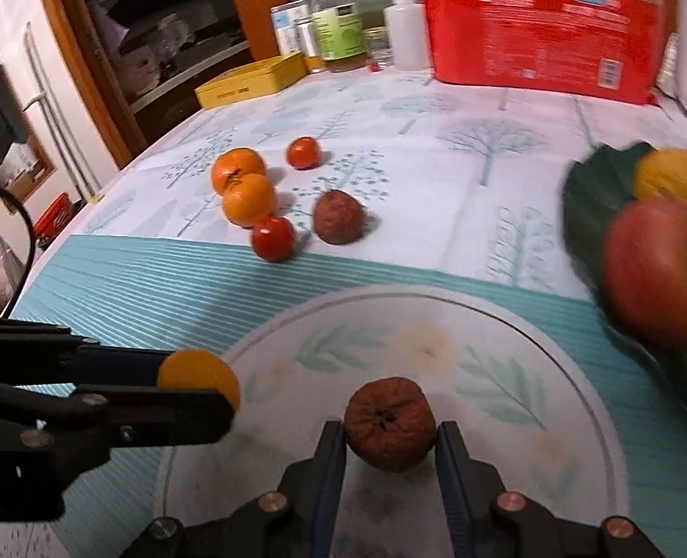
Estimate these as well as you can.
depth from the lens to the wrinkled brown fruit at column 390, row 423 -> 10.7 cm
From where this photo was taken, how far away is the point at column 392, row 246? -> 21.3 cm
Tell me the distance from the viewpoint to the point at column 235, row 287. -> 22.3 cm
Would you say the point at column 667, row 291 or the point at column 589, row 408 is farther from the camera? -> The point at column 589, row 408
